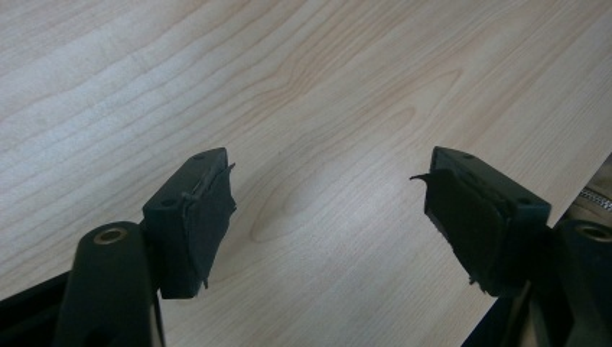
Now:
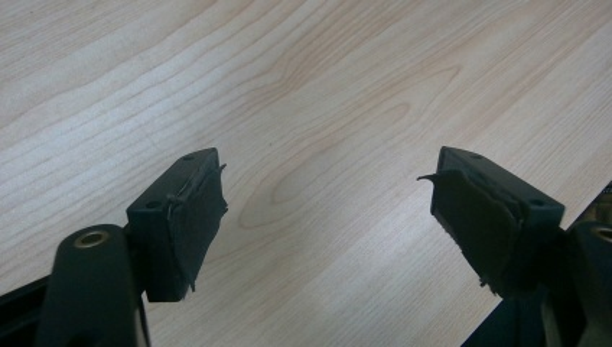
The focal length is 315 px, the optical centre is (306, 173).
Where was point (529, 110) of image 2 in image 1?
[522, 114]
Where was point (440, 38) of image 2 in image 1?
[443, 40]
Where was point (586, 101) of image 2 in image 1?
[571, 105]
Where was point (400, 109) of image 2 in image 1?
[406, 113]
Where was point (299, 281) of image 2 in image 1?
[313, 292]
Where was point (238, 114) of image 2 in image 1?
[245, 121]
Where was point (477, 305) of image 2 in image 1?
[476, 306]
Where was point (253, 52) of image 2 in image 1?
[257, 53]
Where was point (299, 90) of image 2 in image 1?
[307, 94]
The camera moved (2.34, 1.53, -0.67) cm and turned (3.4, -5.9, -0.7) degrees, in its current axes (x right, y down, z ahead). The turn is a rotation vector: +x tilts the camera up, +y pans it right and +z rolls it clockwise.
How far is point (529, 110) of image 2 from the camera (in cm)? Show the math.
In image 1: (522, 114)
Lens distortion: small
With the camera's turn undone = (522, 114) rotated by (-3.4, 5.9, 0.7) degrees = (572, 132)
Disparity in x = 572 - 529 = 43 px
Pixels from centre = 572 - 306 = 266 px
Depth = (focal length × move right - pixels from centre × move ahead) / disparity = (315 × 2.34 - 266 × (-0.67)) / 43 = (737.1 - (-178.22)) / 43 = 915.32 / 43 = 21.3 cm
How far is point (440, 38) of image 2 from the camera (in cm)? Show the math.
In image 1: (443, 40)
Lens distortion: small
With the camera's turn undone = (443, 40) rotated by (-3.4, 5.9, 0.7) degrees = (481, 57)
Disparity in x = 481 - 440 = 41 px
Pixels from centre = 481 - 306 = 175 px
Depth = (focal length × move right - pixels from centre × move ahead) / disparity = (315 × 2.34 - 175 × (-0.67)) / 41 = (737.1 - (-117.25)) / 41 = 854.35 / 41 = 20.8 cm
